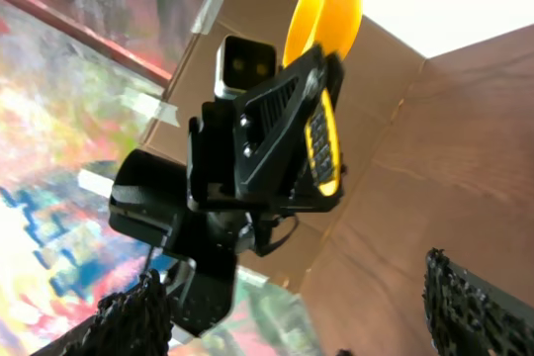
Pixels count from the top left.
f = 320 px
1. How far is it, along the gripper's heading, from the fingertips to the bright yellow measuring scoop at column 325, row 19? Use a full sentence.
Only counting the approach direction, the bright yellow measuring scoop at column 325, row 19 is forward of the fingertip plane by 115 mm.
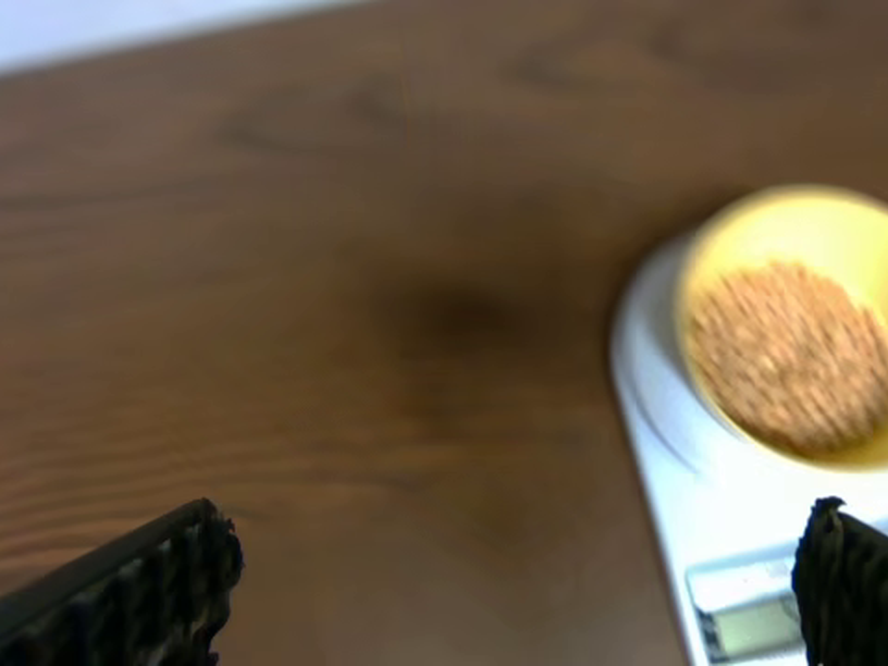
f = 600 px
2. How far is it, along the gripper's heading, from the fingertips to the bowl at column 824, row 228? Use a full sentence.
Only counting the approach direction, the bowl at column 824, row 228 is forward of the fingertip plane by 186 mm.
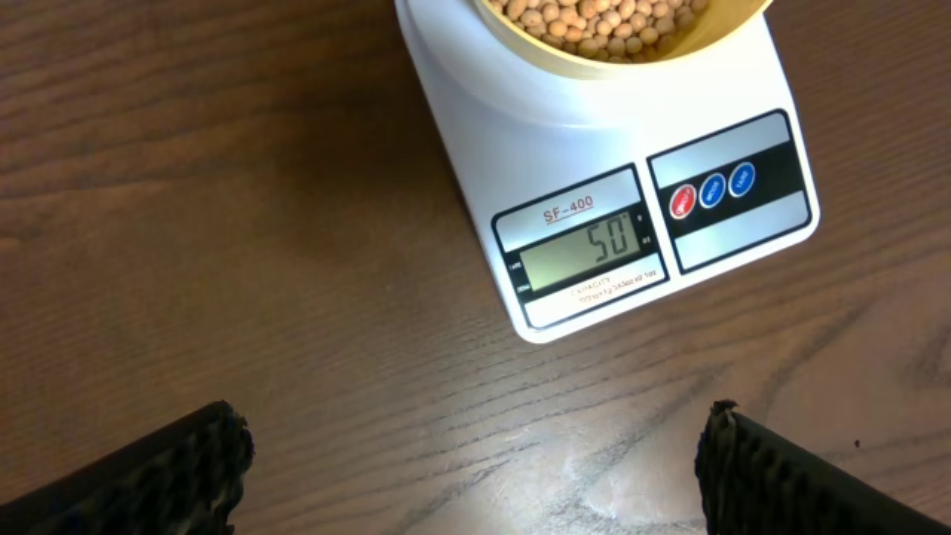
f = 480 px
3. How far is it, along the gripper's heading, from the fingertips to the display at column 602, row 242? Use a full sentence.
Only counting the approach direction, the display at column 602, row 242 is forward of the fingertip plane by 125 mm.
